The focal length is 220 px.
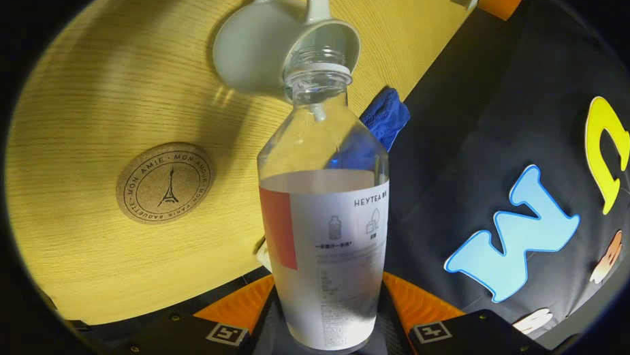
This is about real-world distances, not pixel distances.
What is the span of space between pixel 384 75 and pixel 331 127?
325mm

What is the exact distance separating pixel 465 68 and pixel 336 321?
60.8cm

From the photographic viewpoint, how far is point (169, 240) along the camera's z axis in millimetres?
207

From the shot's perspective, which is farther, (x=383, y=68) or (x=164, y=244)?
(x=383, y=68)

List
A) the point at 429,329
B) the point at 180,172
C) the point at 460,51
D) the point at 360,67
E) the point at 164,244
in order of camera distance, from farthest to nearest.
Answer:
the point at 460,51, the point at 360,67, the point at 164,244, the point at 180,172, the point at 429,329

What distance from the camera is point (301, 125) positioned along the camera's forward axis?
87mm

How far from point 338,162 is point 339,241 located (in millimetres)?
35

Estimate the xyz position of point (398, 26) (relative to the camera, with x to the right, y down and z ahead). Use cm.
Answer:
(12.6, -27.3, 24.4)

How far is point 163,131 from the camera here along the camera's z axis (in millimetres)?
128

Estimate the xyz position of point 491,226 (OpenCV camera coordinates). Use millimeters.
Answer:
(413, 130, 375)

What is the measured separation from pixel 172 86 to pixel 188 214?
0.512 feet

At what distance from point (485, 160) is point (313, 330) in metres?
0.504

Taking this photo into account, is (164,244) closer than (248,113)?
No

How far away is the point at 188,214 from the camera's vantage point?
20.6 centimetres

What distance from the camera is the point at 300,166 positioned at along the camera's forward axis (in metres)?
0.081

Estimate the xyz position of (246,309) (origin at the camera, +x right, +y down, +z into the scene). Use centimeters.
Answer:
(-3.7, 7.7, 8.9)

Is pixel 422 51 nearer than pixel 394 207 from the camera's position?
Yes

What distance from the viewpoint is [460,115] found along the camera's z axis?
40.4cm

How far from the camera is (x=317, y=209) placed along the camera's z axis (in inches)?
3.15

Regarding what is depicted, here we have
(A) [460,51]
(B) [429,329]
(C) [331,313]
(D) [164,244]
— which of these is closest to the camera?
(B) [429,329]

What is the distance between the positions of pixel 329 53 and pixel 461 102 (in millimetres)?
477

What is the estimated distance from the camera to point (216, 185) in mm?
212

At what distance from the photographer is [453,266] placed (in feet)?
1.379
